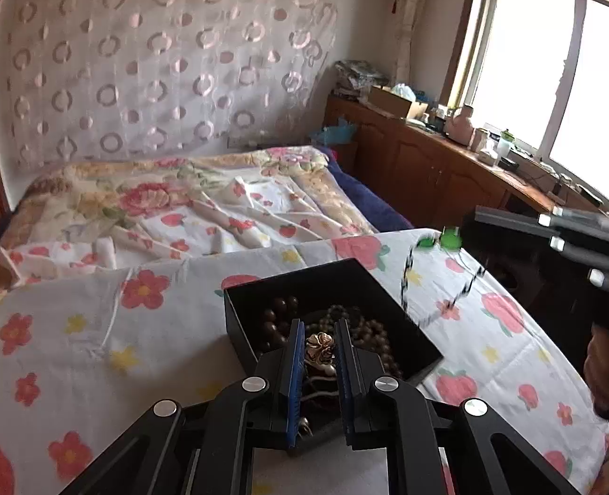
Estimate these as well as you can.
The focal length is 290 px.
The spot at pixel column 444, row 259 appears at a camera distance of 396 mm.
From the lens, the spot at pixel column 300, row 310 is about 259 mm away.
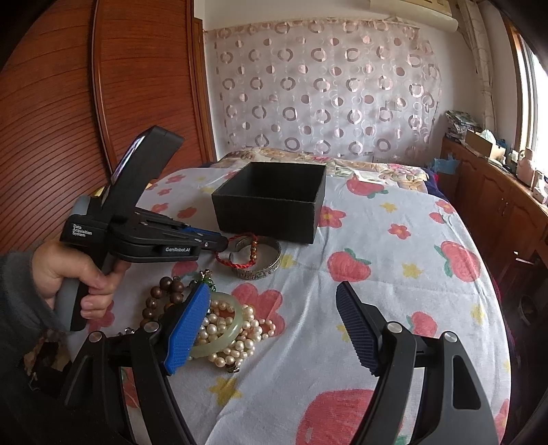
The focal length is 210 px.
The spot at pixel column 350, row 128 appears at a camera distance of 1759 mm.
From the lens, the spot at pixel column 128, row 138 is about 736 mm away.
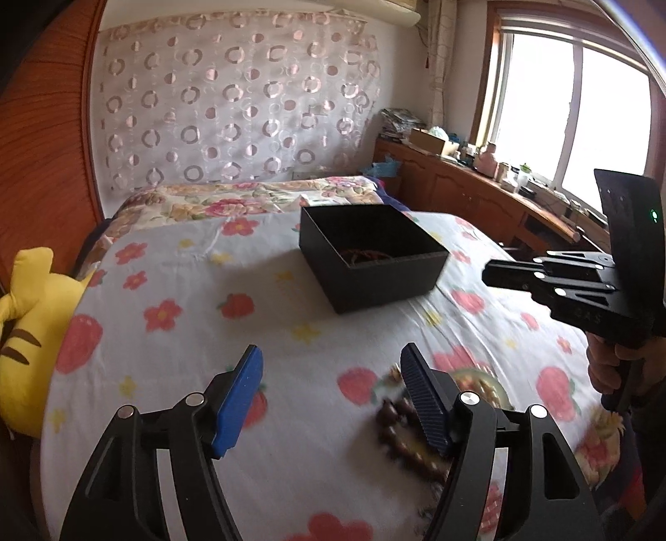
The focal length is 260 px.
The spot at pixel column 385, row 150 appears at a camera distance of 1962 mm.
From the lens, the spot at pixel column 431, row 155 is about 1543 mm away.
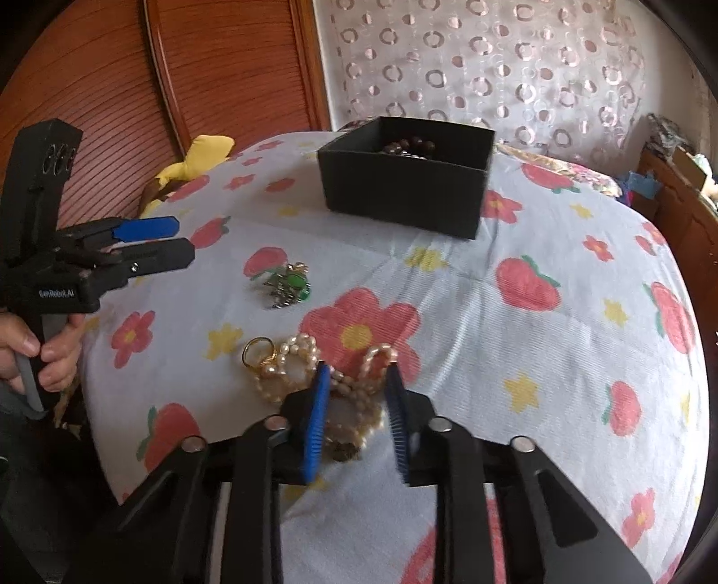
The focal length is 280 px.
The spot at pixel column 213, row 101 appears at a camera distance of 662 mm.
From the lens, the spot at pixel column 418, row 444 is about 72 mm away.
